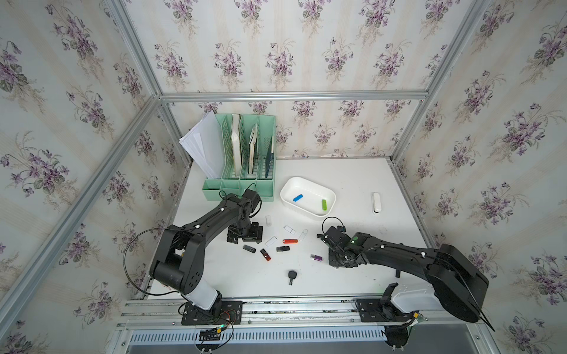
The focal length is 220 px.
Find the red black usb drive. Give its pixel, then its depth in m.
(264, 253), 0.877 m
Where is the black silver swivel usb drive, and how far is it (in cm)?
(252, 250), 88.7 cm
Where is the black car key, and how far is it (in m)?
(292, 274), 0.801 m
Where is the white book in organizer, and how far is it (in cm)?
(235, 136), 94.7 cm
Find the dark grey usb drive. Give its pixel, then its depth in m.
(281, 249), 0.897 m
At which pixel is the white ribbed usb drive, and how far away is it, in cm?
(289, 229), 94.7 cm
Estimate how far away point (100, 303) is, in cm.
67.1
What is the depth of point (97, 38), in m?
0.654
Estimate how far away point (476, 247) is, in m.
0.768
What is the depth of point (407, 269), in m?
0.505
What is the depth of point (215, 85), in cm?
94.3
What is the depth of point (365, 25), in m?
0.800
